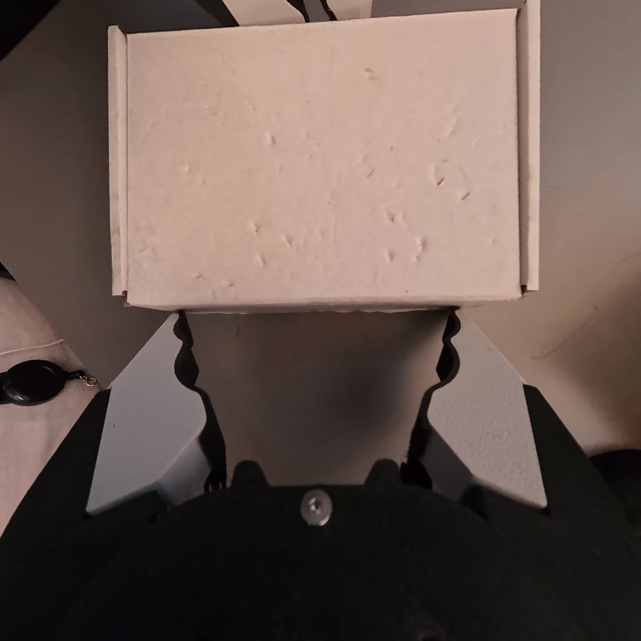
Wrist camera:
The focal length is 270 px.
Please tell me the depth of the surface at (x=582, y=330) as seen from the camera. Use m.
About 0.144 m from the camera.

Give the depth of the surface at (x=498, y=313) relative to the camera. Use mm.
147 mm.

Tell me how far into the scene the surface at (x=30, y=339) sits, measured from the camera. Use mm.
Approximately 206 mm.

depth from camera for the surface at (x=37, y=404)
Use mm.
It's roughly 186 mm from the lens.

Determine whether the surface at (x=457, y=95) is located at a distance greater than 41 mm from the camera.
yep

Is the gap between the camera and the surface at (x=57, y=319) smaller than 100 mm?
nope

